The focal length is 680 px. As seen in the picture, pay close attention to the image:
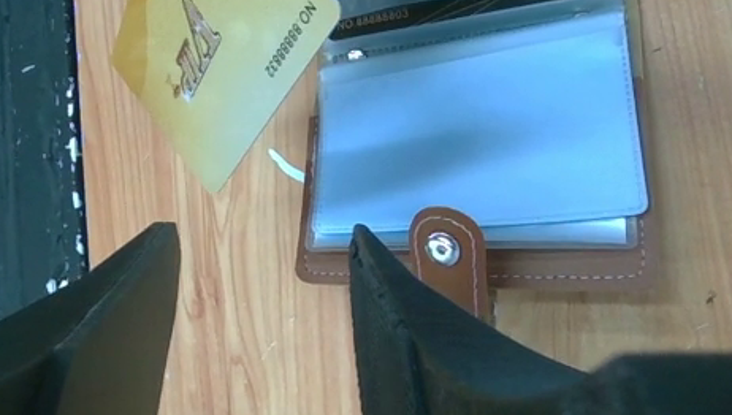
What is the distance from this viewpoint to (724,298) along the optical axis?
196mm

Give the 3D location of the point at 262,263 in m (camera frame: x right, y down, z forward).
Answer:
(-0.039, 0.021, 0.254)

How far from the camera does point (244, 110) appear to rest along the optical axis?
0.16 metres

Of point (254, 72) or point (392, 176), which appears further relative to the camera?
point (392, 176)

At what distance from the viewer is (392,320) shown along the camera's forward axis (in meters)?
0.09

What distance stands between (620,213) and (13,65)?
10.88 inches

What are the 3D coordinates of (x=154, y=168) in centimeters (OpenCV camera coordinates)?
(-8.8, -1.6, 27.5)

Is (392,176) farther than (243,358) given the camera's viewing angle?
No

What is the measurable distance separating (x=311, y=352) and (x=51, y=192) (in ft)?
0.48

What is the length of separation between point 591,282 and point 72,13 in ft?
0.82

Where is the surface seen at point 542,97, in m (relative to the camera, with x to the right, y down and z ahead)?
(0.049, -0.032, 0.199)

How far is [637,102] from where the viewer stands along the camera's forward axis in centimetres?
19.1

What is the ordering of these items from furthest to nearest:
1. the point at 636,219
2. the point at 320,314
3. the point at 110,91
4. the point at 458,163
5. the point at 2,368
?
the point at 110,91 > the point at 320,314 > the point at 458,163 > the point at 636,219 > the point at 2,368

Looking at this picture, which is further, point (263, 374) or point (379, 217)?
point (263, 374)

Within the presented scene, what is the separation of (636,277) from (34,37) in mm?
275

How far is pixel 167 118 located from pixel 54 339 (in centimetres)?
11.3

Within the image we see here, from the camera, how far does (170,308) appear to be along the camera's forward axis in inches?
5.55

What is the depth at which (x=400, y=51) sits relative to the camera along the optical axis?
0.22 meters

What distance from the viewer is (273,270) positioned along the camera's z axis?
0.25 m

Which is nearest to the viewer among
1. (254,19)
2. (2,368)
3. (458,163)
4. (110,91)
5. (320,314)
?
(2,368)

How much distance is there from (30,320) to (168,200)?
0.616ft

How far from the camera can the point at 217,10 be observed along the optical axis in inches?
5.98

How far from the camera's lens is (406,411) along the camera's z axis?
0.270ft
